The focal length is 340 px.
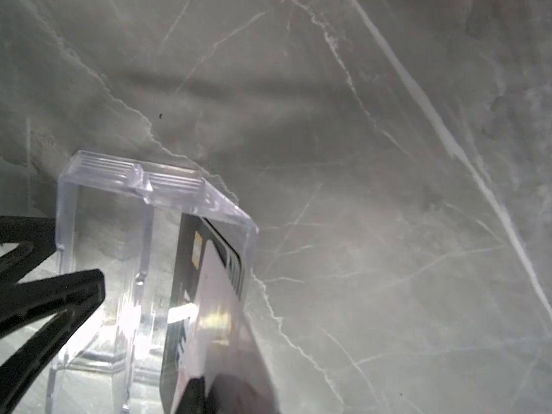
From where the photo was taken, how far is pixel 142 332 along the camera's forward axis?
163 mm

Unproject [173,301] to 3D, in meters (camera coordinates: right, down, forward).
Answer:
(-0.049, 0.042, 0.156)

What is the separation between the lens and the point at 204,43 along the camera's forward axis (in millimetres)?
142

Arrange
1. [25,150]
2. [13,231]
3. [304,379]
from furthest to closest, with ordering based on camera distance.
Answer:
[304,379]
[25,150]
[13,231]

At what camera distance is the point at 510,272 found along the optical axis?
181 millimetres

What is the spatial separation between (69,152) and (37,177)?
0.064 feet

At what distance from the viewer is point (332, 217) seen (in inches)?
6.48

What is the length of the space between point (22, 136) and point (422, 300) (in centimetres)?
20.3

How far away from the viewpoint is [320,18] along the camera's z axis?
5.79 inches

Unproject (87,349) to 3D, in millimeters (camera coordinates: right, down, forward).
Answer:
(-97, 69, 162)

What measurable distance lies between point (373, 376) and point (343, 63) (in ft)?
0.470

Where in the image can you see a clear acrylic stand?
(106, 234)

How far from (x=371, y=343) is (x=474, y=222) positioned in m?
0.072

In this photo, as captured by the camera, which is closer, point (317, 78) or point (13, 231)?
point (13, 231)

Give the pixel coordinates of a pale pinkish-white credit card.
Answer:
[226, 318]

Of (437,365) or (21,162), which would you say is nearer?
(21,162)

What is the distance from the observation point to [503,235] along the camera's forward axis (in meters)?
0.177

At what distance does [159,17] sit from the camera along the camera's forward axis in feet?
0.452

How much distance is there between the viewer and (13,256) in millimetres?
123

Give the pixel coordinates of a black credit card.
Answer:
(190, 277)
